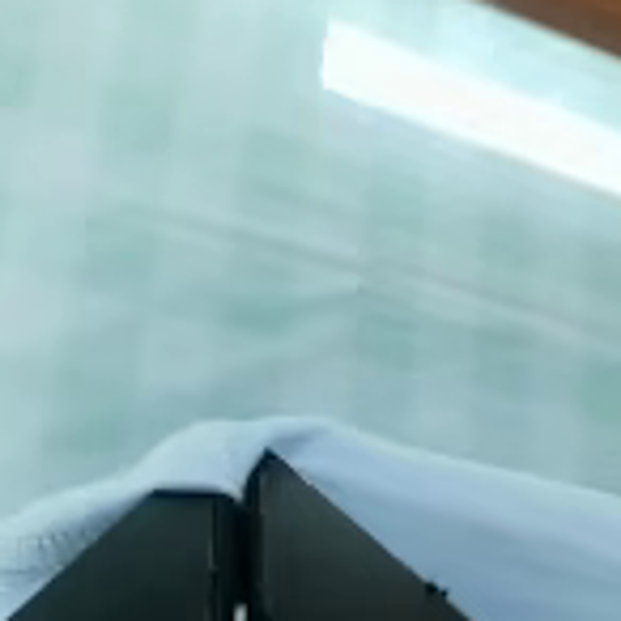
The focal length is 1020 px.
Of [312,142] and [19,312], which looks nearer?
[19,312]

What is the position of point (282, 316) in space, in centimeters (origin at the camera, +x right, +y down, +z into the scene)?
(-1.5, 0.3, 54.0)

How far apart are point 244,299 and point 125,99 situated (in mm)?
123

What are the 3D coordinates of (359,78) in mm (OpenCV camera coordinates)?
(29, -137, 608)

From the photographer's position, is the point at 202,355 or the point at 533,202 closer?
the point at 202,355

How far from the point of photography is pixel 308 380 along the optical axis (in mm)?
535

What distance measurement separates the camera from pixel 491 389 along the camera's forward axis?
58.6cm

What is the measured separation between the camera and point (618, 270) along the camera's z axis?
0.66 metres

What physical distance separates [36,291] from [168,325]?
0.220ft

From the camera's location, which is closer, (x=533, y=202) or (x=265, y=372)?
(x=265, y=372)

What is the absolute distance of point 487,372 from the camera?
23.18 inches

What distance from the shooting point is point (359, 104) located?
603mm

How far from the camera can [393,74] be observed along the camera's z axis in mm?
620

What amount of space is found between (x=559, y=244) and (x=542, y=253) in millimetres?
16

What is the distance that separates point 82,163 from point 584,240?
32.0 cm

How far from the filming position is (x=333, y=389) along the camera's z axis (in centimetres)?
54.0

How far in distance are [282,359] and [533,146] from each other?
23.5 cm

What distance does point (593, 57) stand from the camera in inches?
27.54

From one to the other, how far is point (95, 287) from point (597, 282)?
1.050ft

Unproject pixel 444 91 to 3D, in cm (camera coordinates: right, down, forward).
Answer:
(8.2, -13.4, 63.4)

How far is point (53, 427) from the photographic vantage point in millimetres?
467
